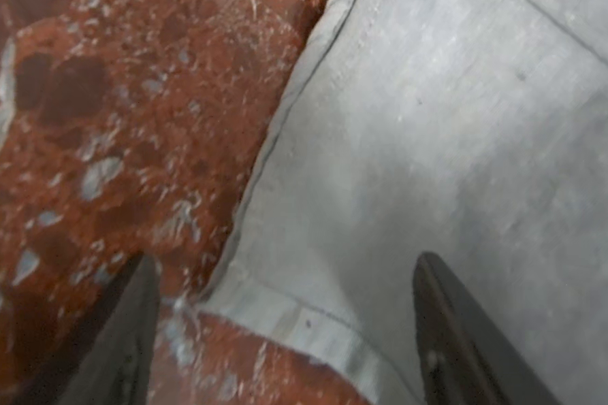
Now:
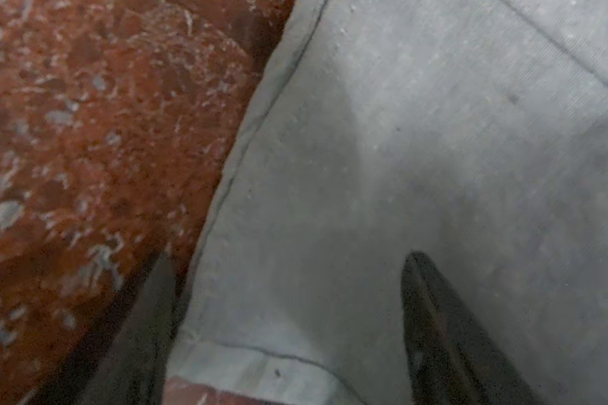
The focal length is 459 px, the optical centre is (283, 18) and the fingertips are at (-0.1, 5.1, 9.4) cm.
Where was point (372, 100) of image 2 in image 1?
[398, 74]
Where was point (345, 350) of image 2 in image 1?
[369, 309]
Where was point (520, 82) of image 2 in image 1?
[527, 61]
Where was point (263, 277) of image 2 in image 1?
[300, 229]
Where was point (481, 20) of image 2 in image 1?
[494, 7]
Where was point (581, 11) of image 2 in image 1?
out of view
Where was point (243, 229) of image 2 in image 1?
[285, 183]
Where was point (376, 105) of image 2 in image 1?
[402, 79]
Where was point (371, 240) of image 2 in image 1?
[395, 206]
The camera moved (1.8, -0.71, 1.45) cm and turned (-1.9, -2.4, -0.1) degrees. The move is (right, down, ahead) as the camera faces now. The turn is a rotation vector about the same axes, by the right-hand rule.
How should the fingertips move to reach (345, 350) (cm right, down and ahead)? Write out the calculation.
Same point in image 1: (369, 309)
Lens distortion: small
With the camera's turn undone = (369, 309) rotated by (1.9, 2.4, 0.1) degrees = (387, 291)
Parallax in y = 291 - 350 = -59 px
Pixels from centre = 291 - 18 = 273 px
Depth = (focal length * move down - pixels from centre * move ahead) / parallax = (459 * (-0.71) - 273 * 1.45) / (-59) = (-325.89 - 395.85) / (-59) = -721.74 / (-59) = 12.2 cm
Right of the camera: about 1.7 cm
Down from the camera: about 8.3 cm
Offset = (right, down, depth) - fingertips = (1.7, 8.3, 12.2) - (-0.1, 5.1, 9.4) = (1.8, 3.2, 2.8) cm
Between the fingers? no
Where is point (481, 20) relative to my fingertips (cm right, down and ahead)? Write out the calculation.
Same point in image 1: (494, 7)
Lens distortion: small
With the camera's turn undone = (494, 7) rotated by (1.9, 2.4, 0.1) degrees = (518, -8)
Parallax in x = 518 - 481 = 37 px
Pixels from centre = 518 - 283 = 235 px
Depth = (focal length * move right - pixels from centre * move ahead) / parallax = (459 * 1.8 - 235 * 1.45) / 37 = (826.2 - 340.75) / 37 = 485.45 / 37 = 13.1 cm
Right of the camera = (x - centre x) * depth / focal length = (481 - 283) * 13.1 / 459 = 5.7 cm
Down from the camera = (y - centre y) * depth / focal length = (20 - 18) * 13.1 / 459 = 0.1 cm
Offset = (right, down, depth) - fingertips = (5.7, 0.1, 13.1) - (-0.1, 5.1, 9.4) = (5.8, -5.0, 3.7) cm
Between the fingers? no
